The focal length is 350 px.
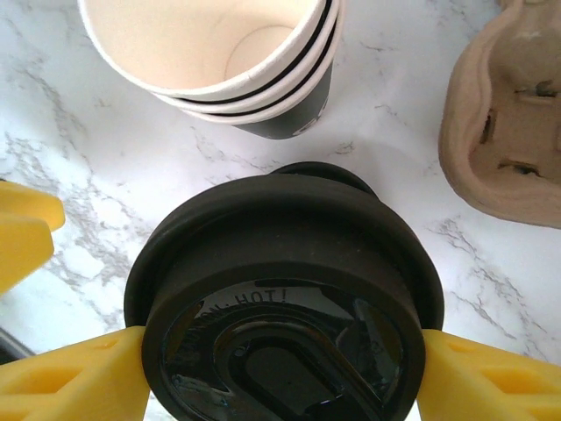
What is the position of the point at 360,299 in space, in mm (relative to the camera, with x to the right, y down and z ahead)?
(17, 19, 74)

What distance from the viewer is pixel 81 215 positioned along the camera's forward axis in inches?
11.14

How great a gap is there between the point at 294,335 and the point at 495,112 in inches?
7.75

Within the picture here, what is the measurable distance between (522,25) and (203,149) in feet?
0.672

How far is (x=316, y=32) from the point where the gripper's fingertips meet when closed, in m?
0.100

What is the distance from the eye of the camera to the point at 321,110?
8.75 inches

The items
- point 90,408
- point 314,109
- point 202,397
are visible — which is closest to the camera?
point 90,408

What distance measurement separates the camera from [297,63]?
0.118 meters

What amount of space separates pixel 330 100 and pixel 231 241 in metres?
0.190

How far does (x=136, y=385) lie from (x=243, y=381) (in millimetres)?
26

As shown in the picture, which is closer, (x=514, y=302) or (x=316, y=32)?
(x=316, y=32)

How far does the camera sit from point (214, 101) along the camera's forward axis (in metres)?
0.120

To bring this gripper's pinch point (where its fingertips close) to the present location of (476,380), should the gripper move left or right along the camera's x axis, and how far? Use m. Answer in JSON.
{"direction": "right", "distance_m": 0.036}

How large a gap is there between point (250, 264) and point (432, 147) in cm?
19.8

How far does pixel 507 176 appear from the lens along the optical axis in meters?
0.191

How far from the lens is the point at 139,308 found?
9.4cm

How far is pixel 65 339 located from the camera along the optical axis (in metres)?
0.288

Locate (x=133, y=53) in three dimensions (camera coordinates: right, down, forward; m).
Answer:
(-0.054, -0.058, 0.125)

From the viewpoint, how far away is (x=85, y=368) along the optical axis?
0.224ft

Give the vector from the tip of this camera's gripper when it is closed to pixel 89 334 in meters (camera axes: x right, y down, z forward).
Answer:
(-0.158, 0.064, 0.190)

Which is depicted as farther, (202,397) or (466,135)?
(466,135)

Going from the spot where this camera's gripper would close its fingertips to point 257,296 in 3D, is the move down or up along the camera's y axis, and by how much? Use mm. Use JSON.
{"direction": "up", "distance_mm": 18}

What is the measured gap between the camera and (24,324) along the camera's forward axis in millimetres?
296

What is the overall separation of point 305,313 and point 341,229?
0.021m

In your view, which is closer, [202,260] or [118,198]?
[202,260]

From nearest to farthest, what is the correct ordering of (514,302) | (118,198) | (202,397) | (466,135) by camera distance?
(202,397) → (466,135) → (514,302) → (118,198)

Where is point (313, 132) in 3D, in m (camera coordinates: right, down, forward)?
(0.023, -0.057, 0.243)
